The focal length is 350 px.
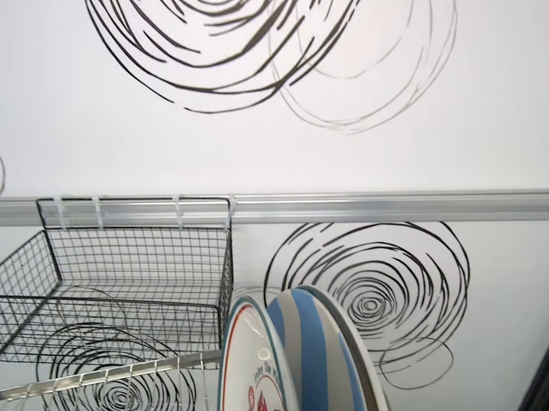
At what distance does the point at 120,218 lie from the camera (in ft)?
1.506

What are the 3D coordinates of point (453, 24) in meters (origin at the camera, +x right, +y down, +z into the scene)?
(0.193, -0.182, 0.417)

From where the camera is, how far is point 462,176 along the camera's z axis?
0.481 metres

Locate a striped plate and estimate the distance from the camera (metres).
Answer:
[318,393], 0.197 metres

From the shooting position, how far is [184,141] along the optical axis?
0.458m

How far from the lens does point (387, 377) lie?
2.027ft

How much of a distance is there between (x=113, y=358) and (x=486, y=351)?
2.179 feet

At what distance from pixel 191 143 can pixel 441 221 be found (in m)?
0.354

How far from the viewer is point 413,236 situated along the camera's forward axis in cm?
51.8

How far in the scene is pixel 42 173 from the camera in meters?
0.473

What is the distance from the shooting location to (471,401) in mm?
636

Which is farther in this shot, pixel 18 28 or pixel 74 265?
pixel 74 265

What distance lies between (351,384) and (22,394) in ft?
1.037

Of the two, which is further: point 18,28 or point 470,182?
point 470,182

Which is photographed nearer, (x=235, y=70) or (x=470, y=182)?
(x=235, y=70)

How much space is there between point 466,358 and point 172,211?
54.3 centimetres

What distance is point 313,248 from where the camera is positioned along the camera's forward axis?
1.724 feet

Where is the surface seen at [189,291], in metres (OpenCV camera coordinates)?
(-0.138, 0.131, 0.541)
